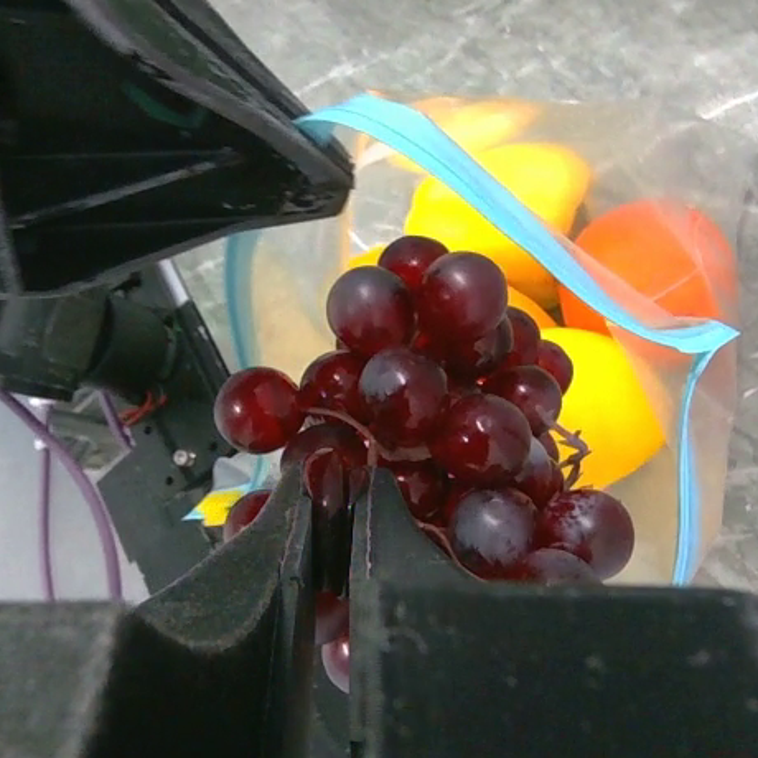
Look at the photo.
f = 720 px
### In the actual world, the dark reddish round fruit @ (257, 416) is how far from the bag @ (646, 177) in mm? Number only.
301

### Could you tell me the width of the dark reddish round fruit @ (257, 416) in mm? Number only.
19

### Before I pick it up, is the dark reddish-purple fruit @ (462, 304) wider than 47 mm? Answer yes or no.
no

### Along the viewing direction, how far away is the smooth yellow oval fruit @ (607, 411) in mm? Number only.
283

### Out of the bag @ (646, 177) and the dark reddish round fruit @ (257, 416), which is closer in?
dark reddish round fruit

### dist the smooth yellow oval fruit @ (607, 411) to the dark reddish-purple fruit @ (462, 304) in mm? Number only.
146

